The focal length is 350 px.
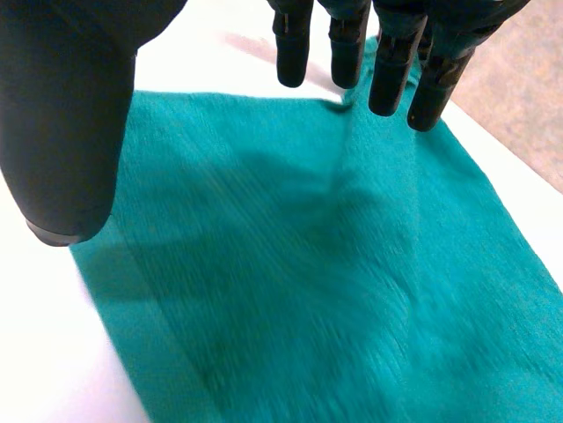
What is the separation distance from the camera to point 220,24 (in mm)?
407

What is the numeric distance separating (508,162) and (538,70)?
235 mm

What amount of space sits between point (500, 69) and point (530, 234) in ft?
1.77

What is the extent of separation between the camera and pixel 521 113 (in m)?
0.70

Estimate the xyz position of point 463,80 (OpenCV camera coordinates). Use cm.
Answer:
(43.7, -30.2, 81.3)

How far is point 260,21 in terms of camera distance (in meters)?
0.46

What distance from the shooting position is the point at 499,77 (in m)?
0.74

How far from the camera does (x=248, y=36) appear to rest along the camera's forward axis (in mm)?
411

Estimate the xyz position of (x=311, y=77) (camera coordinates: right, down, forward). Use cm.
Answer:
(4.0, -15.5, 41.2)

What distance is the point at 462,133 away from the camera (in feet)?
1.93

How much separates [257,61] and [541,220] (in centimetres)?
39.8

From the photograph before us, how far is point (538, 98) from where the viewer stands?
67.8 cm

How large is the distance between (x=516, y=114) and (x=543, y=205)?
12.35 inches

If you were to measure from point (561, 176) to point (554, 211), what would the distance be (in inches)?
7.79

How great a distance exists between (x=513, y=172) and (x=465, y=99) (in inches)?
12.40

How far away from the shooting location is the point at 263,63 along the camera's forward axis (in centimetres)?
37.8

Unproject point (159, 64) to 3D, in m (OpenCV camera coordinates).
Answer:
(-0.107, -0.130, 0.312)

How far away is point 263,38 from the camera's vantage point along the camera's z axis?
425 millimetres
